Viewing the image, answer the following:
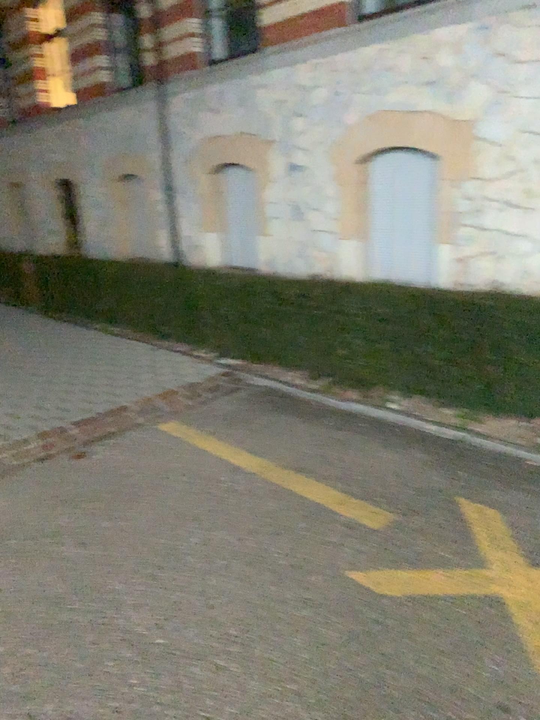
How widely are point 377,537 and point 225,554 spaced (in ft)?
2.17

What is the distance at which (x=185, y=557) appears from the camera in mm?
2570

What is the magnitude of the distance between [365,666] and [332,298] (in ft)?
8.09

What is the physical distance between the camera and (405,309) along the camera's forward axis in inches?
143

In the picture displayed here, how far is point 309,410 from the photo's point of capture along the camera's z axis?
13.4ft

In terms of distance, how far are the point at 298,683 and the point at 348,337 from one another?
8.12 ft

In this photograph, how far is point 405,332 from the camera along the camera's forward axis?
368 cm

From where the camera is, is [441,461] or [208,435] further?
[208,435]

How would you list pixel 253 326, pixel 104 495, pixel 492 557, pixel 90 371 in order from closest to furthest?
pixel 492 557, pixel 104 495, pixel 253 326, pixel 90 371

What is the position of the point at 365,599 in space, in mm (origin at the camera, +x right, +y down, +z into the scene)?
(359, 917, 2213)

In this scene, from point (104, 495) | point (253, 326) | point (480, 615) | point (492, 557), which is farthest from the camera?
point (253, 326)

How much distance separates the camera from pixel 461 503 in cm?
281

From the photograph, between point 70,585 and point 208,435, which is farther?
point 208,435

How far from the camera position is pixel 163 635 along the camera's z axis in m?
2.11

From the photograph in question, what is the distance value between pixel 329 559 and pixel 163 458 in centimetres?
146

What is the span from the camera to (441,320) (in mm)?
3498

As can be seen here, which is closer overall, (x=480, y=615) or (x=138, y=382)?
(x=480, y=615)

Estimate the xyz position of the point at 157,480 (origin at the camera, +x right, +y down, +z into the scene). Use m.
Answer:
(-0.62, 0.72, 3.32)

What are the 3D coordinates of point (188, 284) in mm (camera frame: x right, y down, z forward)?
(-673, -570, 4992)

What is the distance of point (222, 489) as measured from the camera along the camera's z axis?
3.16 meters

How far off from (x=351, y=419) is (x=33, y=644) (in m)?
2.31

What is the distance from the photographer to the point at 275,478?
127 inches

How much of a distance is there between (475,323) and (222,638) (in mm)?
2193
